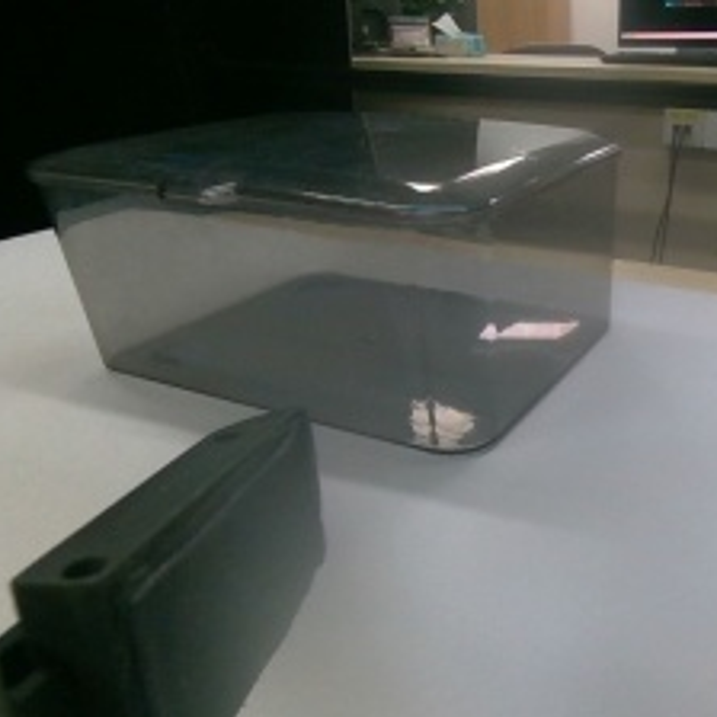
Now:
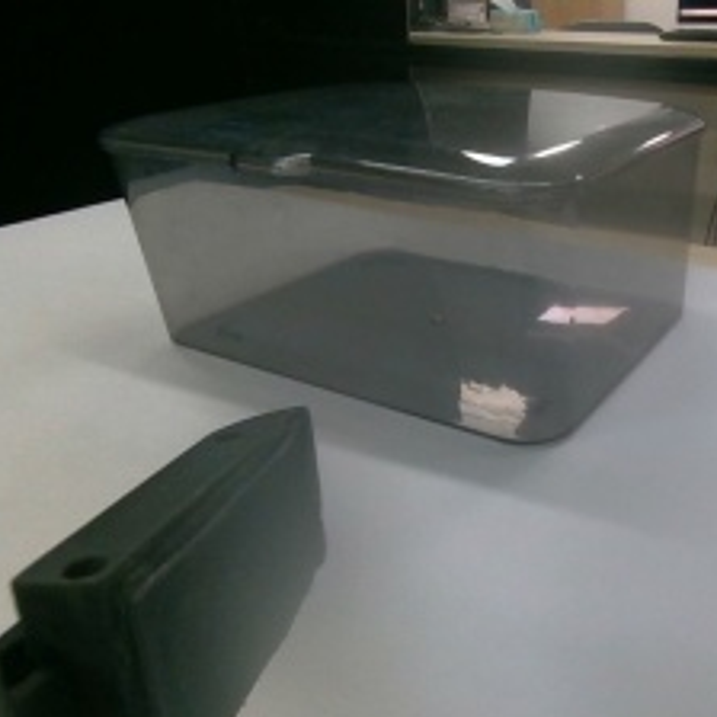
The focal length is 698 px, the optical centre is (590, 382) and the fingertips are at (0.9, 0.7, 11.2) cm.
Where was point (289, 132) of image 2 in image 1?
[217, 163]
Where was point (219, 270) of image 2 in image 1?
[152, 296]
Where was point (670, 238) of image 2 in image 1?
[594, 255]
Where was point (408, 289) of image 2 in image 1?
[337, 310]
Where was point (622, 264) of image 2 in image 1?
[546, 281]
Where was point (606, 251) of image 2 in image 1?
[528, 269]
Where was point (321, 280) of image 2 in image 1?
[254, 303]
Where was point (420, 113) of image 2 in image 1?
[348, 142]
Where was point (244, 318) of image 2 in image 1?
[180, 343]
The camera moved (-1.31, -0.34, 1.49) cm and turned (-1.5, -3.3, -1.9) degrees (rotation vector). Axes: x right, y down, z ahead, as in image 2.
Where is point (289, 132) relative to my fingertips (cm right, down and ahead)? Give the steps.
In image 1: (217, 163)
Lens distortion: small, but the shift is too small to rely on once the turn is undone
Estimated depth ≈ 27.1 cm
Right of the camera = (x − centre x) × depth ÷ focal length = (289 − 590) × 27.1 ÷ 698 = -11.7 cm
Down from the camera = (y − centre y) × depth ÷ focal length = (132 − 382) × 27.1 ÷ 698 = -9.7 cm
Offset = (right, down, depth) − fingertips = (-11.7, -9.7, 27.1) − (0.9, 0.7, 11.2) = (-12.6, -10.4, 15.9) cm
If I closed now, would that point be between the fingertips? no
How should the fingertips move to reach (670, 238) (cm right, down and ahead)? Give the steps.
In image 1: (594, 255)
Lens distortion: small
With the camera's turn undone = (594, 255) rotated by (1.5, 3.3, 1.9) degrees = (639, 237)
Disparity in x = 639 − 670 = -31 px
Pixels from centre = 639 − 590 = 49 px
Depth = (focal length × move right − pixels from centre × move ahead) ÷ disparity = (698 × (-1.31) − 49 × 1.49) ÷ (-31) = (-914.38 − 73.01) ÷ (-31) = -987.39 ÷ (-31) = 31.9 cm
Right of the camera = (x − centre x) × depth ÷ focal length = (670 − 590) × 31.9 ÷ 698 = 3.7 cm
Down from the camera = (y − centre y) × depth ÷ focal length = (238 − 382) × 31.9 ÷ 698 = -6.6 cm
Offset = (right, down, depth) − fingertips = (3.7, -6.6, 31.9) − (0.9, 0.7, 11.2) = (2.8, -7.3, 20.7) cm
If I closed now, would that point be between the fingertips? no
